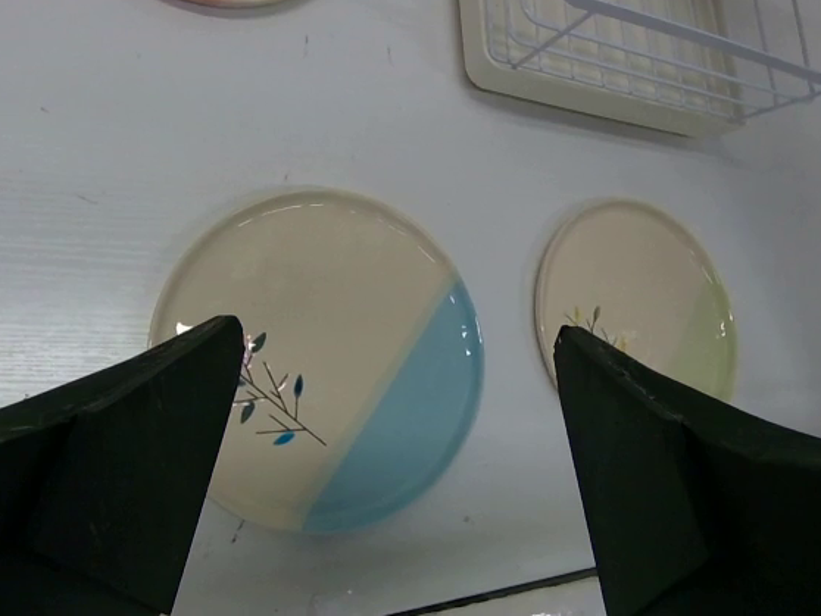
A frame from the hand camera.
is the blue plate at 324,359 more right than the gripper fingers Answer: No.
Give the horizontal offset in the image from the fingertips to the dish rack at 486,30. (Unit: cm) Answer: Right: 5.2cm.
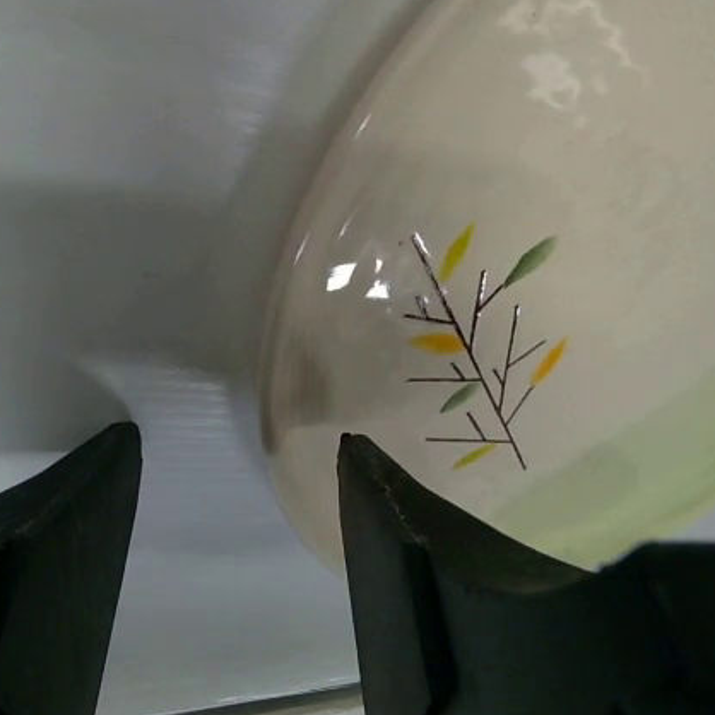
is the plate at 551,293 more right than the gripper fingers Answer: Yes.
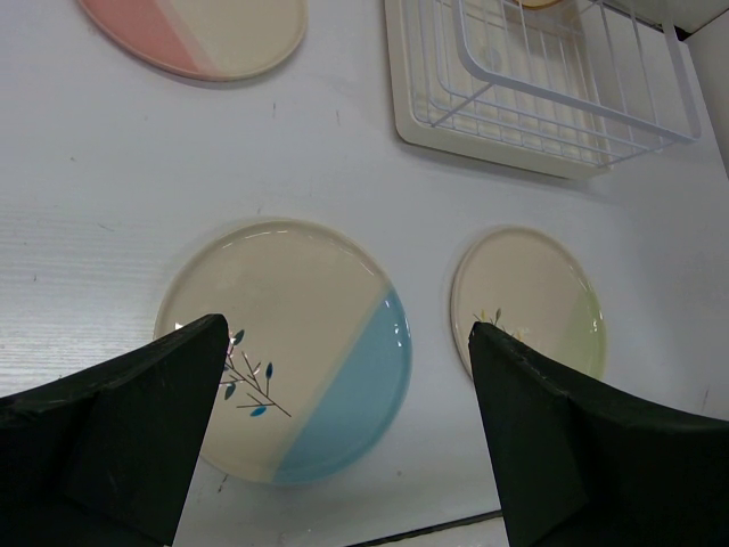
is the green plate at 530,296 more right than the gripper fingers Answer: Yes.
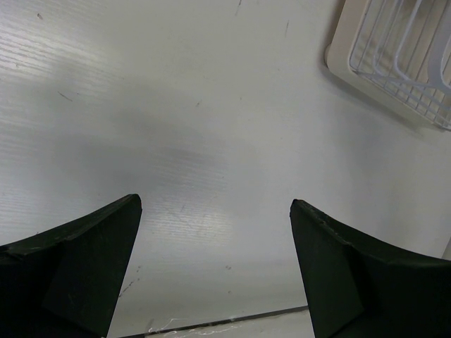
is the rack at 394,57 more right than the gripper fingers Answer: Yes.
